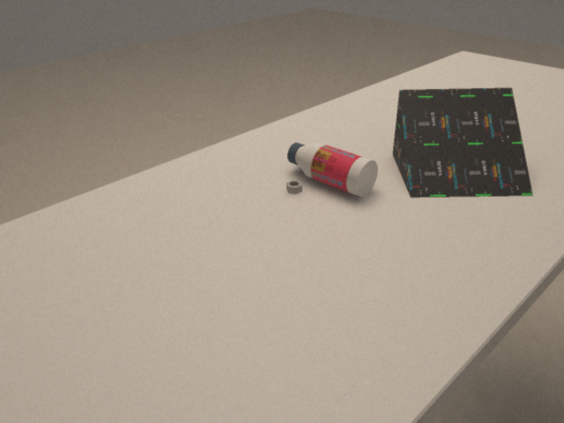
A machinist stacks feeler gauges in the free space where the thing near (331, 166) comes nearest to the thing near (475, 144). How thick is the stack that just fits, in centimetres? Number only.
4.0

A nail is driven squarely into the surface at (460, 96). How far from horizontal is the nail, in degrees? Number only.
52

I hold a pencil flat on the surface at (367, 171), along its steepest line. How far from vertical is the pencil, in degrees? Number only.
1

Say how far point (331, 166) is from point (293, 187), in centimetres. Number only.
5.7

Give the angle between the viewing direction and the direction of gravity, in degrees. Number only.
58

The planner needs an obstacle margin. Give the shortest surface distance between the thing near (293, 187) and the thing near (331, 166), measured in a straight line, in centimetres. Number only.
1.7

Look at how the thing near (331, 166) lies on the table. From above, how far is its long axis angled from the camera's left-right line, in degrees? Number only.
42

